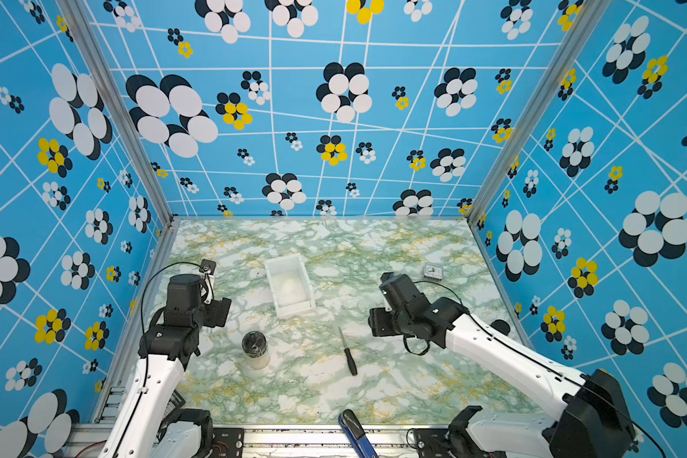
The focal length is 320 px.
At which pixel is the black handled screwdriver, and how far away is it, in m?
(346, 349), 0.894 m
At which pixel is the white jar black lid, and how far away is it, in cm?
(254, 344), 79.8 cm
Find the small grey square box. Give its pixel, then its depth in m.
(434, 271), 1.042 m
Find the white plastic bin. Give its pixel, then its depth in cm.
(291, 288), 102.8 cm
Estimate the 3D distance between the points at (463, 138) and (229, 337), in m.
0.944
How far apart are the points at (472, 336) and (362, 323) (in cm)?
44.5
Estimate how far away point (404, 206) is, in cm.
123.0
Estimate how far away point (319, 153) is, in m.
1.057
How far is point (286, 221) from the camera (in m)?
1.219
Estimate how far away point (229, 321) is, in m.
0.959
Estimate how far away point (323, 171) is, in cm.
111.5
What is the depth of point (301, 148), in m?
1.049
